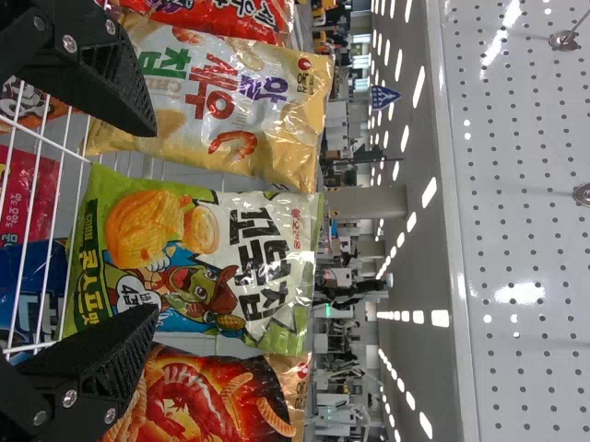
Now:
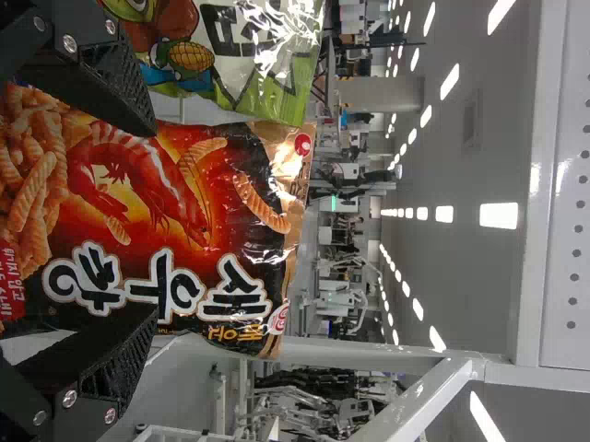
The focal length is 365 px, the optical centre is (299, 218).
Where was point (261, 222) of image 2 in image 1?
[275, 431]
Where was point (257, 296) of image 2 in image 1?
out of view
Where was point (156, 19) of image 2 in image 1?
[211, 304]
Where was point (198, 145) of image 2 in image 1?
[234, 379]
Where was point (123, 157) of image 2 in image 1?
[184, 393]
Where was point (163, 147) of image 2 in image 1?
[211, 384]
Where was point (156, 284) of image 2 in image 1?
out of view
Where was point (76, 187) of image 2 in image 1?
[151, 415]
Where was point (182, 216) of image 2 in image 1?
[222, 433]
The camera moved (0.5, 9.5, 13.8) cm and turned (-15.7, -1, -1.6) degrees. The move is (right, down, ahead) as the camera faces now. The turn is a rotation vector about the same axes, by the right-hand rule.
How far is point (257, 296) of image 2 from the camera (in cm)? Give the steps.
In image 1: out of view, so can't triangulate
Depth by eye ≈ 23.8 cm
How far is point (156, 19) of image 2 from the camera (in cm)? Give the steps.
In image 1: (211, 304)
Lens distortion: small
Without the rotation = (211, 304) rotated by (15.7, 1, 1.6) degrees = (219, 200)
Shift in y = 200 - 19 = 181 px
Pixels from centre = 200 - 218 = -18 px
Depth = (focal length · move down - pixels from centre · move ahead) / shift = (365 · 9.5 - (-18) · 13.8) / 181 = (3467.5 - (-248.4)) / 181 = 3715.9 / 181 = 20.5 cm
